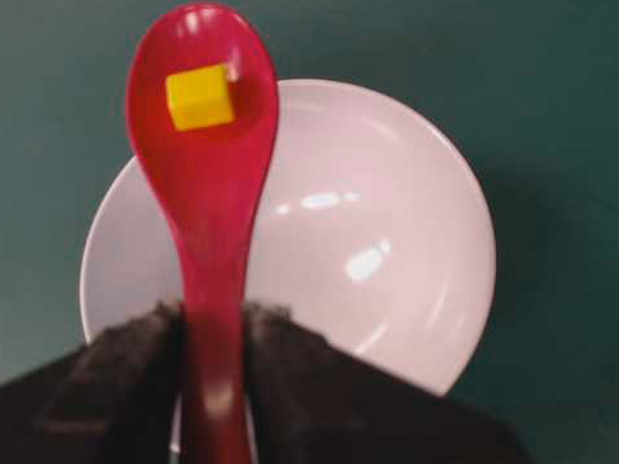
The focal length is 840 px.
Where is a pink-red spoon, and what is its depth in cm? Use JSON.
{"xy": [204, 166], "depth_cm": 17.6}
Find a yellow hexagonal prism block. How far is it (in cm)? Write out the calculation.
Position in the image: (199, 98)
Endpoints: (167, 105), (229, 92)
Size in pixels = sqrt((229 - 167)^2 + (105 - 92)^2) = 63 px
True size ≈ 1.3 cm
Depth = focal length * true size / size in pixels = 840 * 1.3 / 63 = 17.3 cm
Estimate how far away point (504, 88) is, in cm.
37.7
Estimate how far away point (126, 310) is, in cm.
33.5
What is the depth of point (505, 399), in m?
0.329
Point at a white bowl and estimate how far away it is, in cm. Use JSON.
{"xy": [383, 230], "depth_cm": 34.9}
